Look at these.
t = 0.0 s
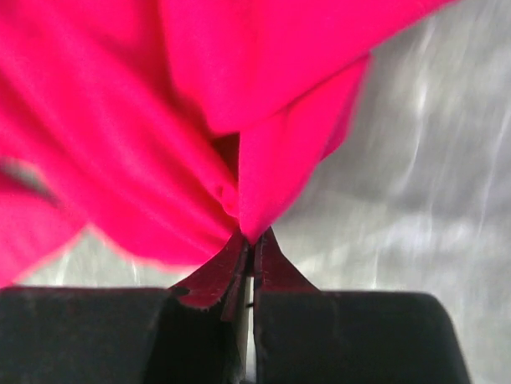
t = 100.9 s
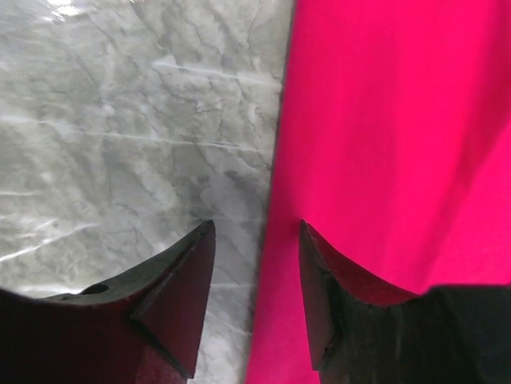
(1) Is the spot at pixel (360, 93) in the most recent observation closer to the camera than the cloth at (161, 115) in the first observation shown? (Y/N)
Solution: Y.
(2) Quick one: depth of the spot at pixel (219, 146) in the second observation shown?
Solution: 5.4 in.
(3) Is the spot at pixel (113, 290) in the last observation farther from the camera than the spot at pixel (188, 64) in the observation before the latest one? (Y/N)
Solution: N.
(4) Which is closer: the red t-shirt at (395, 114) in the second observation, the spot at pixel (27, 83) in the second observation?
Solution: The spot at pixel (27, 83) in the second observation.
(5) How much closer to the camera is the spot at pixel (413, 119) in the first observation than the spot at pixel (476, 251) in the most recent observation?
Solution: 2.0 in.
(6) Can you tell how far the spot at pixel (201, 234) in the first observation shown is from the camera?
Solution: 7.9 in.
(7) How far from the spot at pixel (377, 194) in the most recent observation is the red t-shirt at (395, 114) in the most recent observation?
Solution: 1.6 in.
